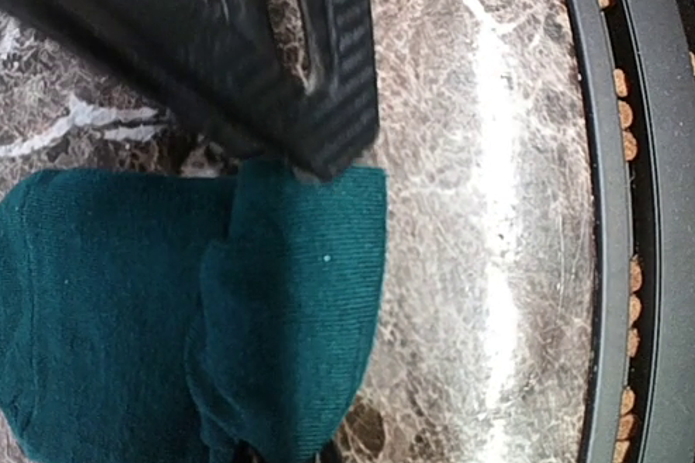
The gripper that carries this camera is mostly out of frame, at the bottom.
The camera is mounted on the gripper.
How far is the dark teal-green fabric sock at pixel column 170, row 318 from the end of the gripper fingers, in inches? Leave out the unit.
1.5

